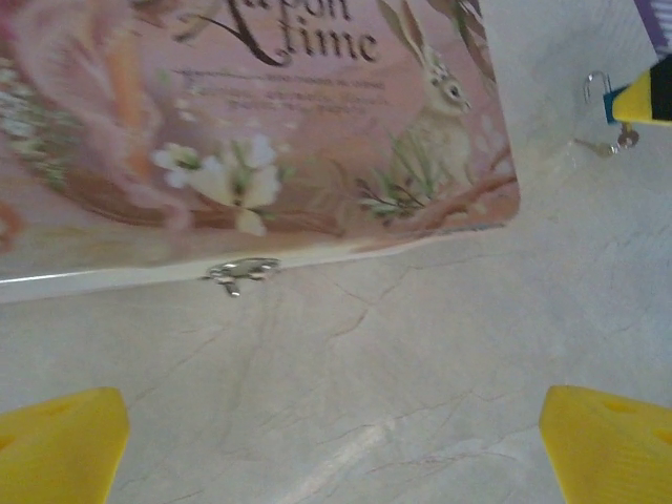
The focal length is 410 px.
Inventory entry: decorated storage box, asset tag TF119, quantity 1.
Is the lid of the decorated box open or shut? It is shut.
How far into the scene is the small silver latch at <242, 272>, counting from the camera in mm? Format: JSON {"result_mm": 136}
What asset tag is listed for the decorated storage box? The asset tag listed is TF119.
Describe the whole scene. A pink decorated box with a rabbit, white flowers and dark lettering sits on a pale, marble-patterned surface. A small padlock and keys lie off to the right, near a yellow and black object. Two yellow gripper fingers show at the bottom corners.
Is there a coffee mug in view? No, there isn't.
